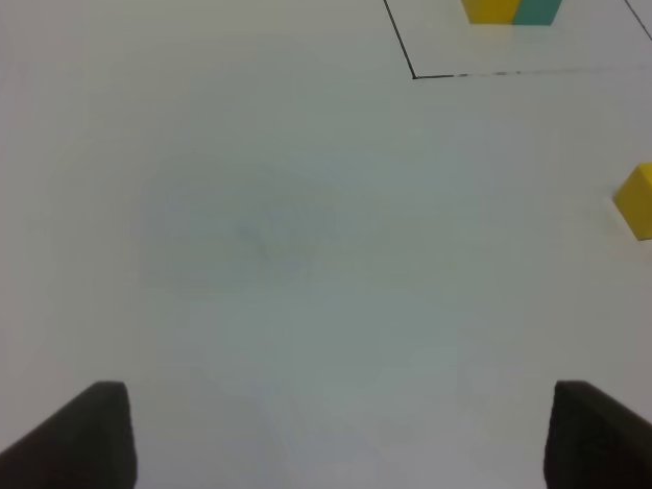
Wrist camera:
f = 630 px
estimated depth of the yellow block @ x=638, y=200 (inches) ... 17.0
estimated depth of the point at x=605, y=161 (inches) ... 18.9
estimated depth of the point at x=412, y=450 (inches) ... 13.5
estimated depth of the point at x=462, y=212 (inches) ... 17.3
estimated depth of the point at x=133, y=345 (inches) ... 14.2
